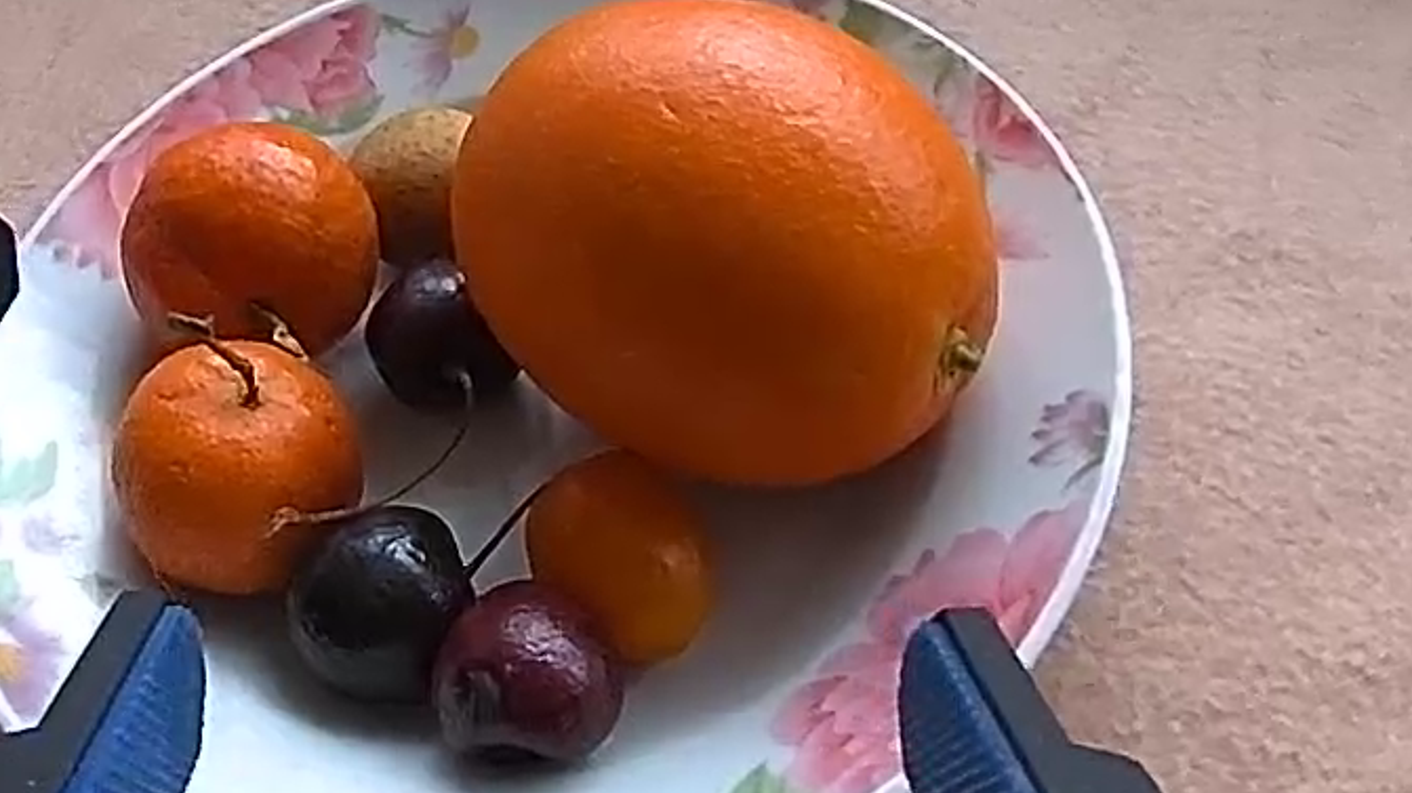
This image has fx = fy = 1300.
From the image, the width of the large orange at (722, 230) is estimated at 7.1 centimeters.
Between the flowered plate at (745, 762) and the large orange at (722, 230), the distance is 6.2 centimeters.
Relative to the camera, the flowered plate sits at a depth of 14.2 centimeters.
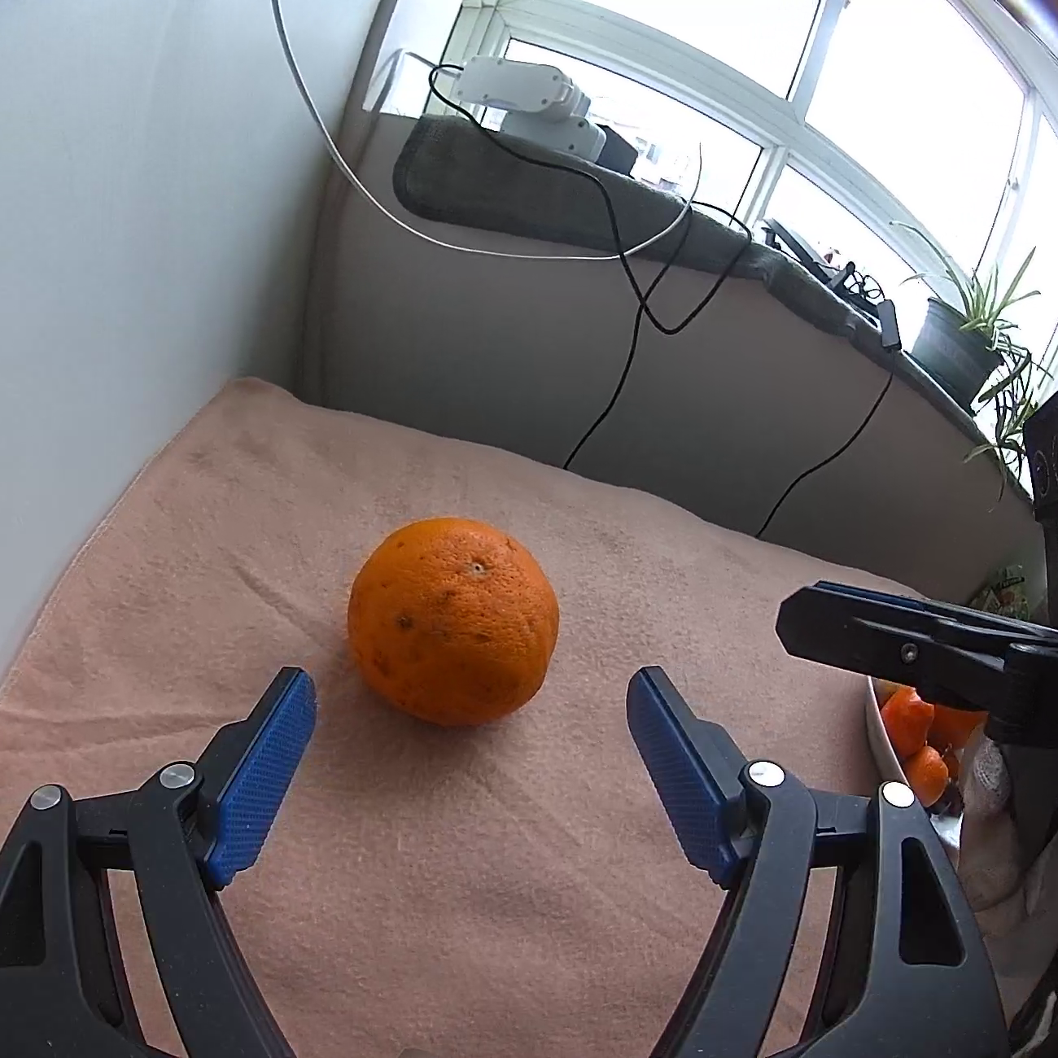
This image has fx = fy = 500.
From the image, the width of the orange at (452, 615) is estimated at 6.8 centimeters.
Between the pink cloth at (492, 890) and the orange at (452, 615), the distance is 9.0 centimeters.
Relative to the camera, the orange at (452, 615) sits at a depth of 14.6 centimeters.
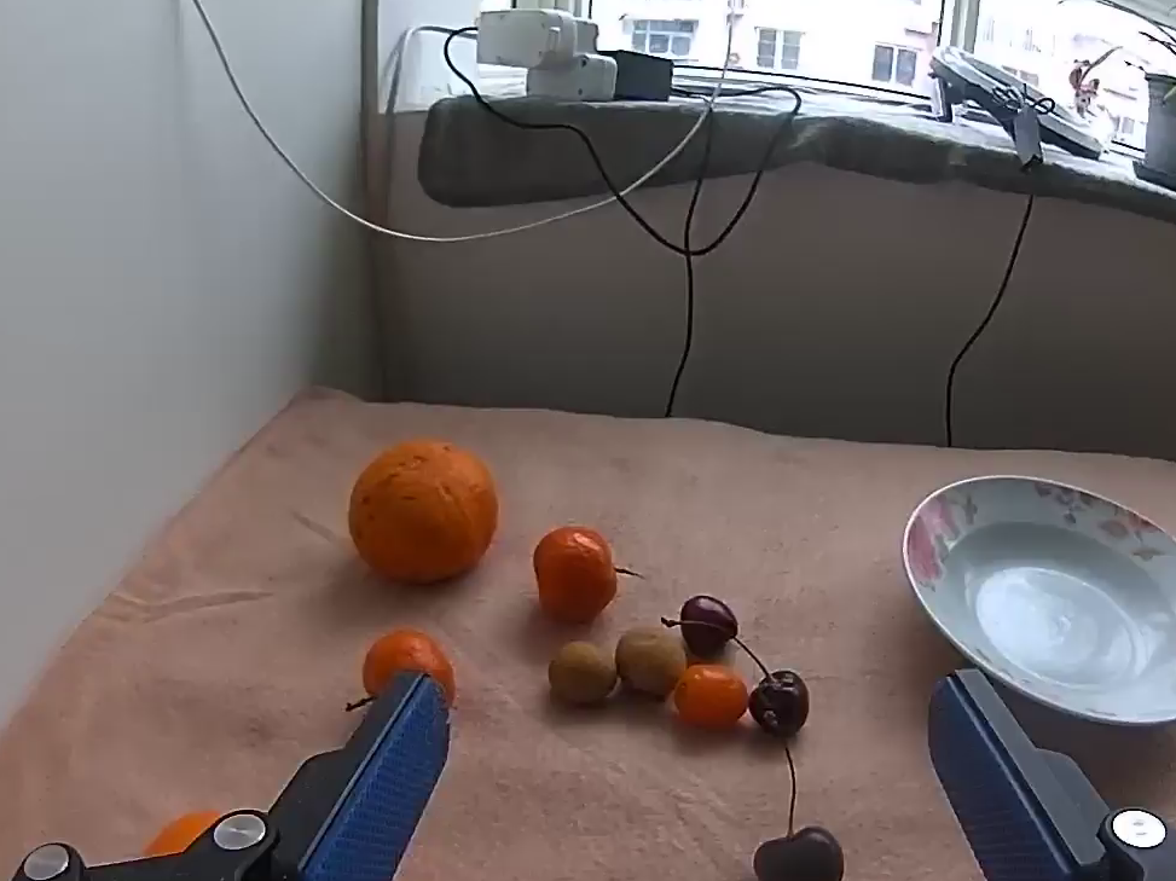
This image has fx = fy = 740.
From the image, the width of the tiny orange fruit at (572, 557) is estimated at 3.5 centimeters.
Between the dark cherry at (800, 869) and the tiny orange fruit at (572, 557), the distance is 16.1 centimeters.
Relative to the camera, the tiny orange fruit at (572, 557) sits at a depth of 31.1 centimeters.
